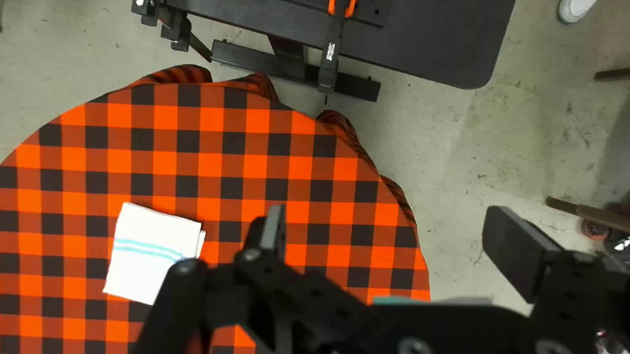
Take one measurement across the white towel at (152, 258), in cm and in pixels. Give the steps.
Actual span ~ 17.4 cm
Edges: (140, 302), (165, 214)
Span in pixels = sqrt((165 - 140)**2 + (302 - 214)**2) = 91 px
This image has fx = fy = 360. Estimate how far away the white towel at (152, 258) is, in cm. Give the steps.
Distance = focal length * actual span / span in pixels = 360 * 17.4 / 91 = 68.8 cm
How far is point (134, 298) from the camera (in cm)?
66.9
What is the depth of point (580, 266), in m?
0.11
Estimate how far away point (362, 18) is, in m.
0.60
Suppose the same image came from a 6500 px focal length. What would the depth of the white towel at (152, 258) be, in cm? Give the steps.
Distance = focal length * actual span / span in pixels = 6500 * 17.4 / 91 = 1242.9 cm
